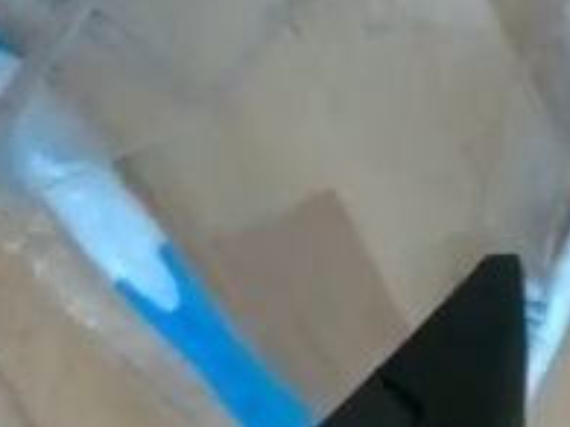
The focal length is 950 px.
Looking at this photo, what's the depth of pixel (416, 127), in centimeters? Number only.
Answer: 18.0
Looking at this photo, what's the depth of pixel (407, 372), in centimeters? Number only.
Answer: 7.6
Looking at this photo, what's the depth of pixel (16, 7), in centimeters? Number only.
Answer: 20.2
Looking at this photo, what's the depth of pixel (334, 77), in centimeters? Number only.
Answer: 18.3
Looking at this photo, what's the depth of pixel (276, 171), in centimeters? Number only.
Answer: 19.2
